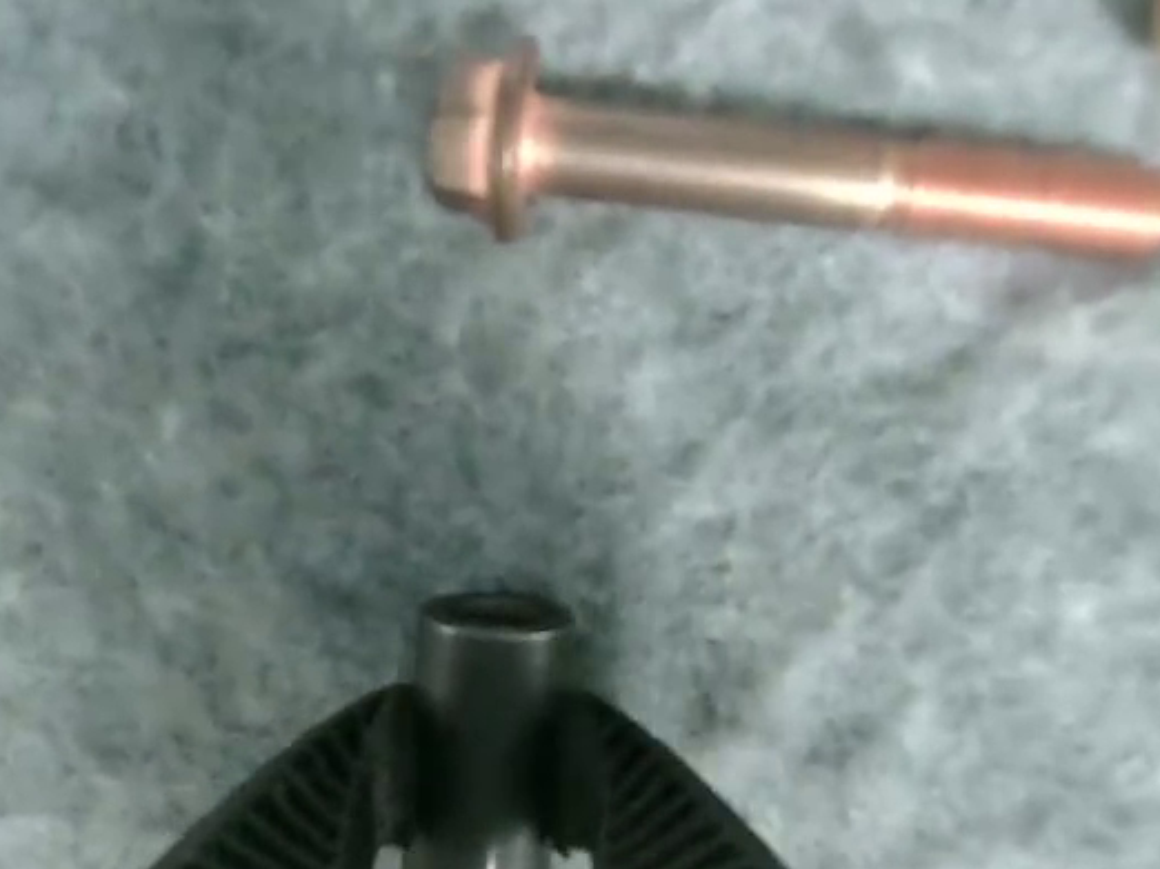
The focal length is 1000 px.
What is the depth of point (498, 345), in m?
0.115
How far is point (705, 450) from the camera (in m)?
0.113
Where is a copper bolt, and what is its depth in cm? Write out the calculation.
Pixel: (792, 174)
Opposite edges: (428, 138), (1138, 160)
Span in the image = √((1138 − 428)² + (160 − 138)²) = 710 px
Actual span ≈ 7.1 cm
Depth = focal length × actual span / span in the image = 1000 × 7.1 / 710 = 10.0 cm
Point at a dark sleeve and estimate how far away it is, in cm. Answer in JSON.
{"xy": [487, 770], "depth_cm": 11.2}
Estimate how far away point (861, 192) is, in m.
0.099
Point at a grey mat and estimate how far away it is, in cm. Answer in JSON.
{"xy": [63, 447], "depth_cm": 12.6}
